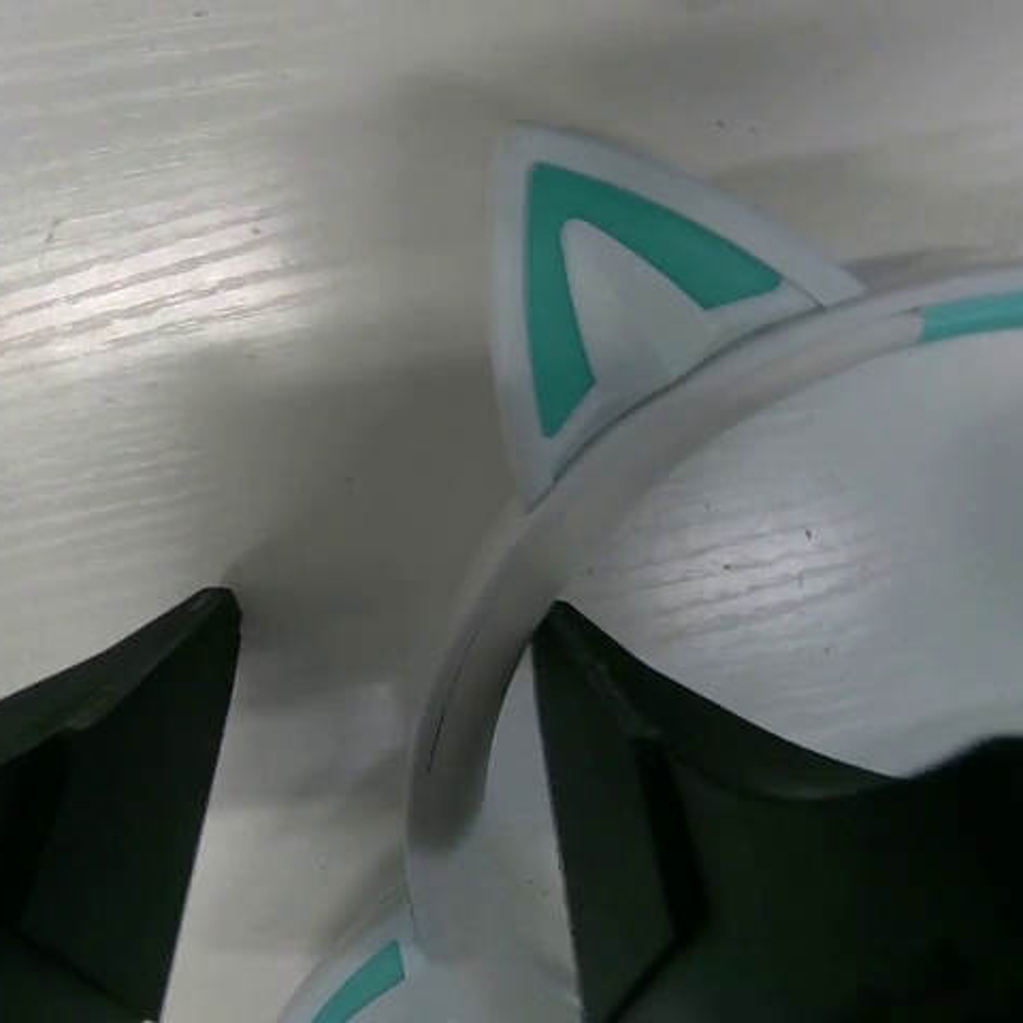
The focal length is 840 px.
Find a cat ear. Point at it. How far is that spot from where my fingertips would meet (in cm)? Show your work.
Where the fingertips would meet: at (379, 613), depth ≈ 14.9 cm
Cat ear: at (629, 267), depth ≈ 11.0 cm
Ahead = object depth - fingertip depth = 11.0 - 14.9 = -3.9 cm
Right of the fingertips ≈ 3.5 cm
Down from the fingertips ≈ -5.0 cm
Distance = √(ahead² + right² + down²) = √((-3.9)² + 3.5² + (-5.0)²) = 7.2 cm
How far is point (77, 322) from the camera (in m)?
0.133
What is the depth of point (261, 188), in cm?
12.8
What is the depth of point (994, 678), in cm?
16.3
